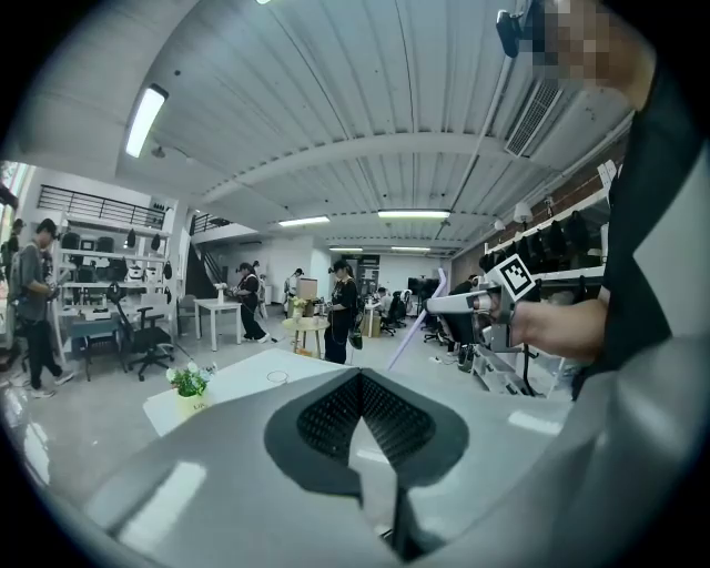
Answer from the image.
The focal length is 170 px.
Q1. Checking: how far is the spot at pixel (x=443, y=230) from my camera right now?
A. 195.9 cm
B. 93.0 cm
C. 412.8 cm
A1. C

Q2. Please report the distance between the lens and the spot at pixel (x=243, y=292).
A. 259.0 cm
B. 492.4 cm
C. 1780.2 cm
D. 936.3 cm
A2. A

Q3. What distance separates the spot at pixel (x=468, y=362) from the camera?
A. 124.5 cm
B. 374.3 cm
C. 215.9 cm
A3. C

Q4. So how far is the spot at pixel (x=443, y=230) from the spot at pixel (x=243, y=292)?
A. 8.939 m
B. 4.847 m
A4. B

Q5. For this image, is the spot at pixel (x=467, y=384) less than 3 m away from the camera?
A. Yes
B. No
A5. A

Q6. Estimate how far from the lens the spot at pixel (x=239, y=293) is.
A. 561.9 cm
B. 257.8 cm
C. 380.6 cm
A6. B

